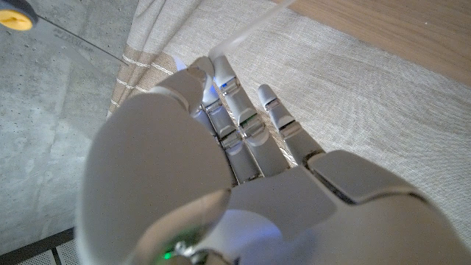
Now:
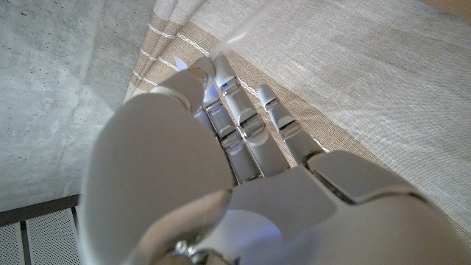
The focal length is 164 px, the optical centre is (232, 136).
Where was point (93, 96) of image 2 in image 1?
[71, 129]
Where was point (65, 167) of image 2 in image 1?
[43, 206]
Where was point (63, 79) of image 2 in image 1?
[37, 116]
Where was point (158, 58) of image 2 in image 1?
[135, 87]
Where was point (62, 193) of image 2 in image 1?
[40, 235]
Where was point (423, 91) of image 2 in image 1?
[356, 102]
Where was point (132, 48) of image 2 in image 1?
[108, 78]
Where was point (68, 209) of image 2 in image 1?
[48, 251]
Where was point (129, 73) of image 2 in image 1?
[107, 103]
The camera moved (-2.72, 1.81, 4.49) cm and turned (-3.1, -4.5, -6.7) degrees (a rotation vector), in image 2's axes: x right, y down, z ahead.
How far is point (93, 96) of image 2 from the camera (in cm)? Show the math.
Match in image 1: (71, 129)
Lens distortion: small
Corrected for the turn = (71, 129) rotated by (3.1, 4.5, 6.7) degrees = (96, 104)
Parallax in y = 104 - 96 = 8 px, too small to triangulate
Estimated depth ≈ 79.1 cm
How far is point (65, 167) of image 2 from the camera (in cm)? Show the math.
Match in image 1: (43, 206)
Lens distortion: small, but non-square pixels can throw off triangulation
Estimated depth ≈ 94.6 cm
